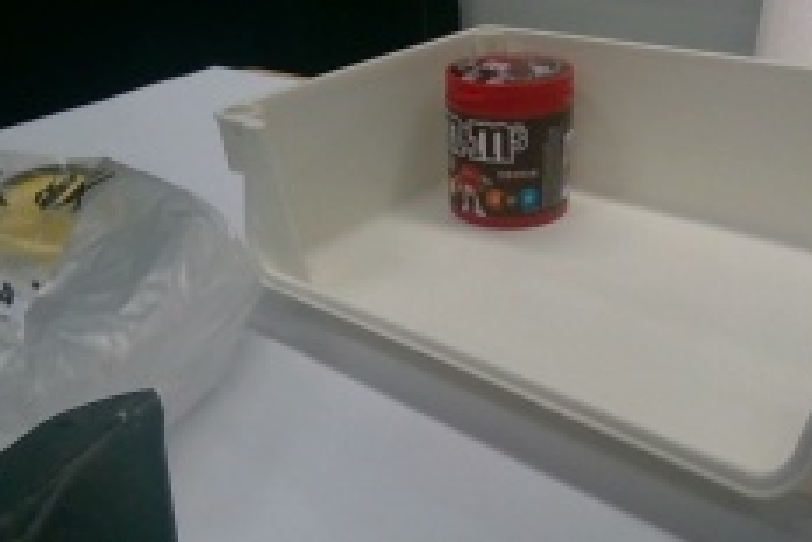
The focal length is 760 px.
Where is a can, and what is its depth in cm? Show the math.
Location: (509, 89)
Edge pixels: (509, 54), (509, 225)
Apparent size = 225 - 54 = 171 px
Physical size: about 8.3 cm
Depth = focal length * physical size / apparent size = 760 * 8.3 / 171 = 36.9 cm
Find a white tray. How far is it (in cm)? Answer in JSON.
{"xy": [785, 274], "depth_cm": 34.6}
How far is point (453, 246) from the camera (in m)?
0.380
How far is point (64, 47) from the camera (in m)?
1.035
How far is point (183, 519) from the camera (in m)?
0.238
